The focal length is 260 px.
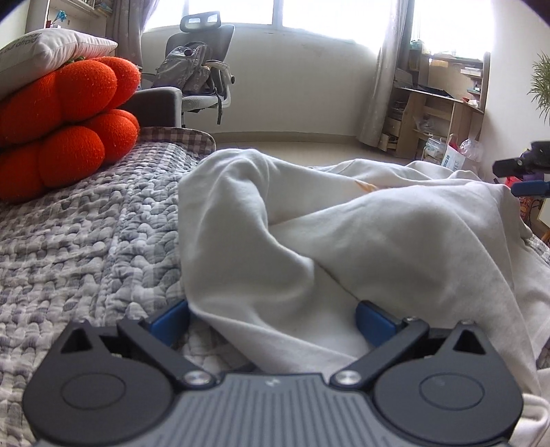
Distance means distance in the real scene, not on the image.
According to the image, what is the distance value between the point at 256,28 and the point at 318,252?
230.5 centimetres

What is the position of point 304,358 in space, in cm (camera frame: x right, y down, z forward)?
(1.4, 5.1, 10.5)

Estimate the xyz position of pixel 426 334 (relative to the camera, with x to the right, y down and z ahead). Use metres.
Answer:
(0.059, 0.035, 0.081)

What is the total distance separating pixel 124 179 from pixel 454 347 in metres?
0.421

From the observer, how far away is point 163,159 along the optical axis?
46.2 cm

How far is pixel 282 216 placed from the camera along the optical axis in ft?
0.610

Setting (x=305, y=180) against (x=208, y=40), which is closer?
(x=305, y=180)

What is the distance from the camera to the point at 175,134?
0.605 m

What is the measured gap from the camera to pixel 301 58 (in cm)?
183.2

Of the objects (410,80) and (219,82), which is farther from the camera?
(410,80)

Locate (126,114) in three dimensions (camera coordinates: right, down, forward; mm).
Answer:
(-325, -286, 457)

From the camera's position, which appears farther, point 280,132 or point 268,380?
point 280,132

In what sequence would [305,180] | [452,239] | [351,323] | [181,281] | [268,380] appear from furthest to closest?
[305,180] → [181,281] → [351,323] → [452,239] → [268,380]

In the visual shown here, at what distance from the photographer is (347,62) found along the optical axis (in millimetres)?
1906

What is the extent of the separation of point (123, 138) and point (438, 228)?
0.504 m

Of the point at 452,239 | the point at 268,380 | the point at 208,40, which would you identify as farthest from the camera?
the point at 208,40

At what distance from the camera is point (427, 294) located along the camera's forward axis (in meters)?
0.114

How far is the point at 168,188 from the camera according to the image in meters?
0.273

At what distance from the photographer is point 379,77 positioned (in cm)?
187.8

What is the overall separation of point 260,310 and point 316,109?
2.403 meters

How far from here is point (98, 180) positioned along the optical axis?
341 mm

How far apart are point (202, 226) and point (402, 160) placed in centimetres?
250.0

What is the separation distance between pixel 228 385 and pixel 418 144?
8.884ft
